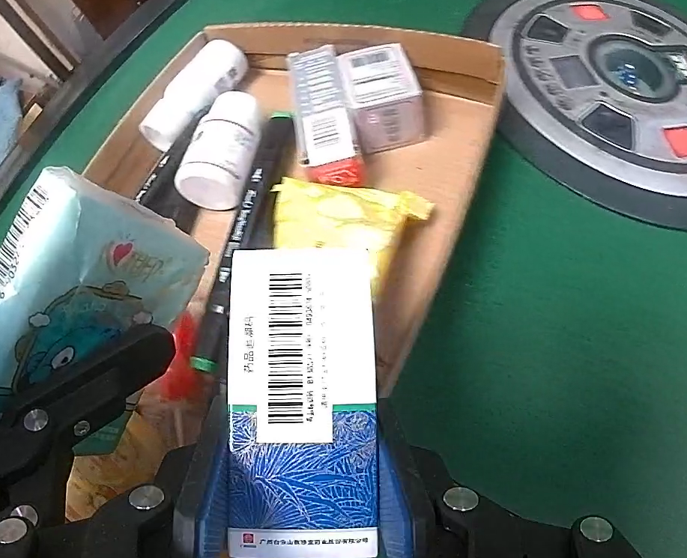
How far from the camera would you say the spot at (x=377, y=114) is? approximately 19.8cm
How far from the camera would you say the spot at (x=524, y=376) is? approximately 16.7cm
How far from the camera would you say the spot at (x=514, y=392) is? approximately 16.6cm
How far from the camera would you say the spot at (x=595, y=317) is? approximately 16.9cm
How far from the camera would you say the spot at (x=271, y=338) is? approximately 9.7cm
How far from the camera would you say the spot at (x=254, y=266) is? approximately 10.1cm
